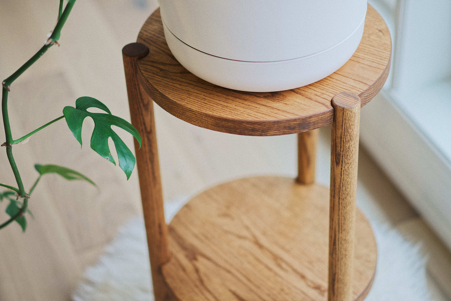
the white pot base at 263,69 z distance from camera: 29.6 in
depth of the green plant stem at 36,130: 31.2 in
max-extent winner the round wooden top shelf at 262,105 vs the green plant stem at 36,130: The round wooden top shelf
